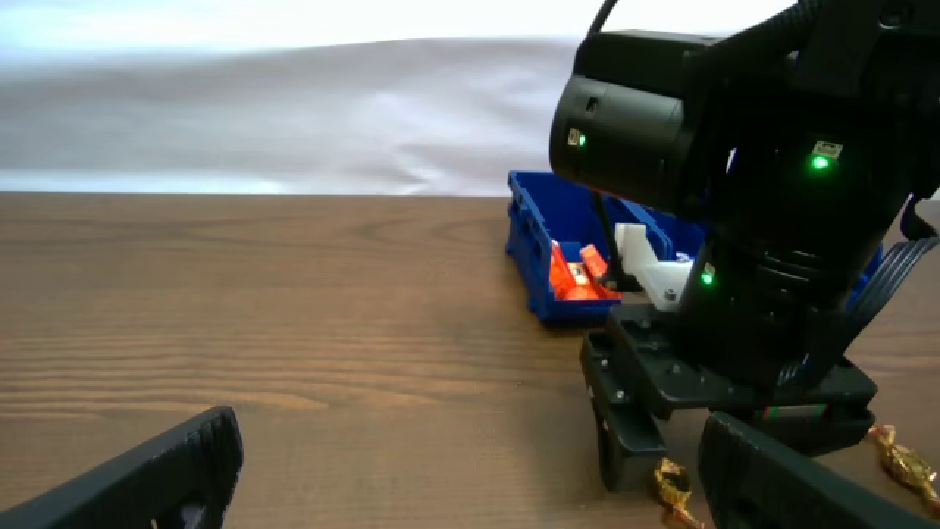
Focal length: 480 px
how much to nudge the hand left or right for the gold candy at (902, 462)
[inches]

Around 10.4 in to the right.

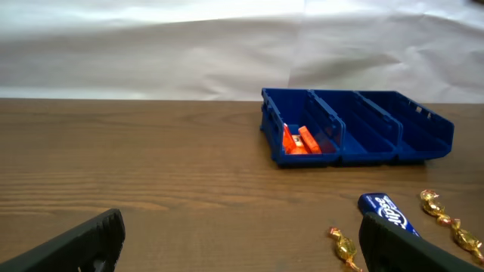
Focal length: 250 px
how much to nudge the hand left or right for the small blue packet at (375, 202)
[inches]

Around 6.6 in to the right.

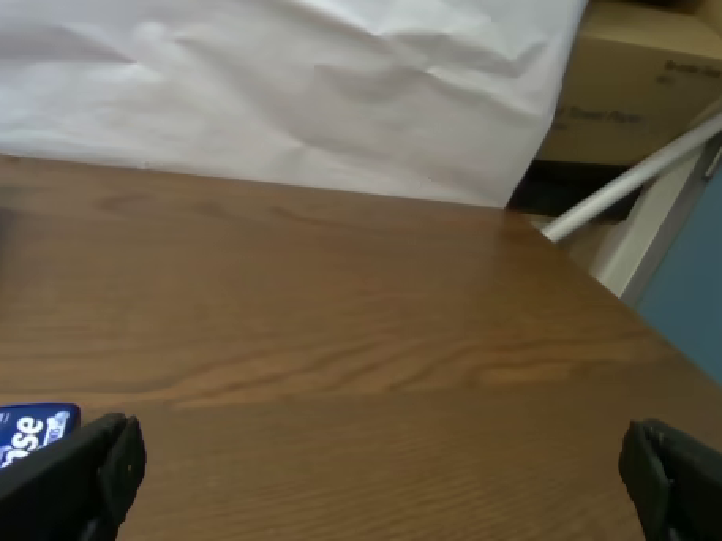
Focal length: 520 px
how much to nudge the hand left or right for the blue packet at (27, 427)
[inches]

Around 6.9 in to the left.

